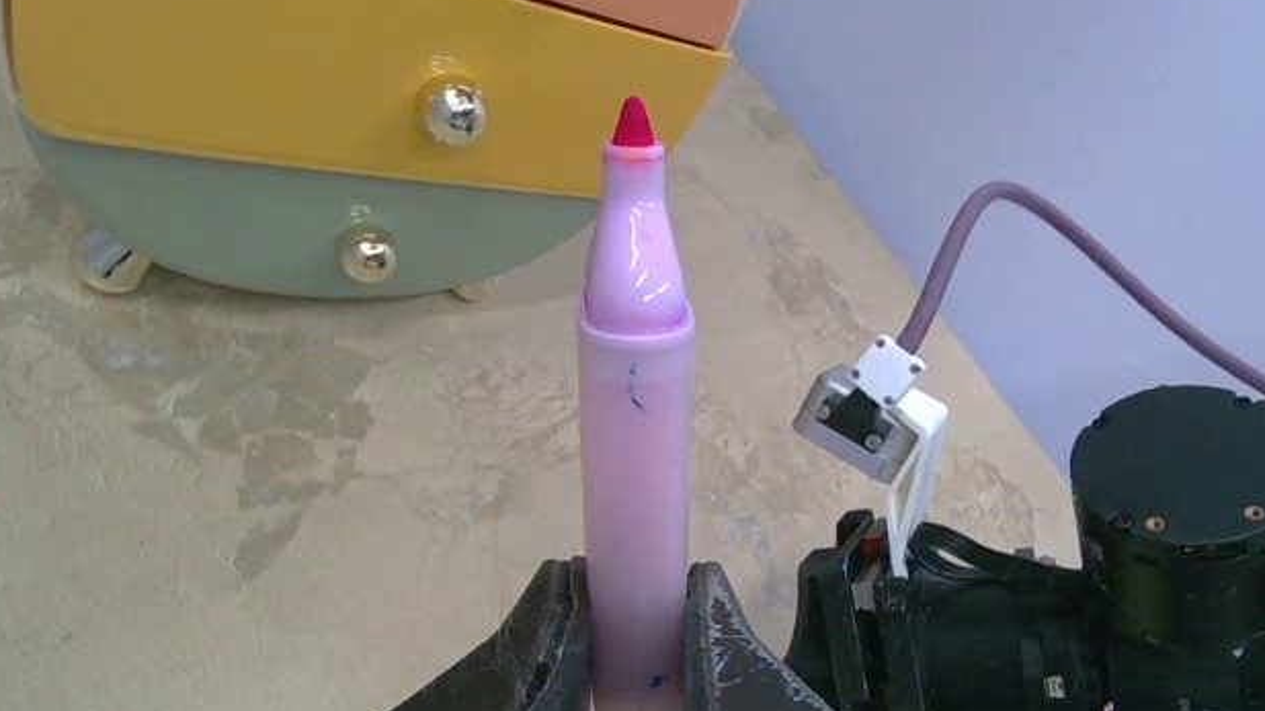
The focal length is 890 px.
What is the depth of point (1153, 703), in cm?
26.8
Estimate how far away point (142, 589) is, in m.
0.287
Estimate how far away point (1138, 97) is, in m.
0.625
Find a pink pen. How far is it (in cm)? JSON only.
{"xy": [632, 314], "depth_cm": 10.4}
